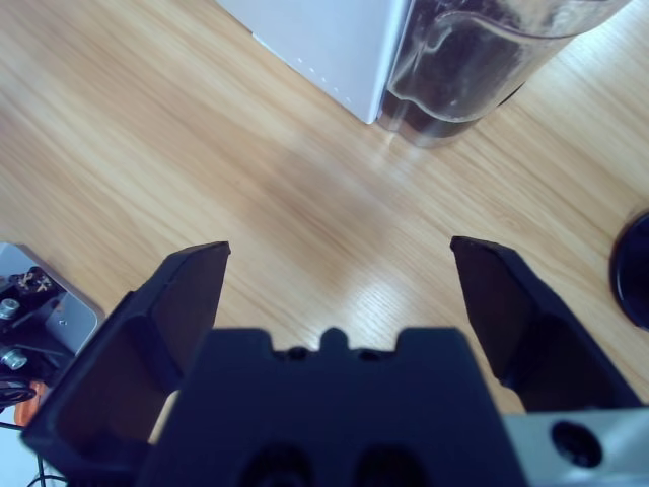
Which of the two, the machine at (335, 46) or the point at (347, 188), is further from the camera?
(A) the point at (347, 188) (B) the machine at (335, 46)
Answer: A
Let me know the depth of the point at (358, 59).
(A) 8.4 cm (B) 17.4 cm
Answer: B
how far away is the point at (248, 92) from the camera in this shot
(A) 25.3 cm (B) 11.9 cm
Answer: A
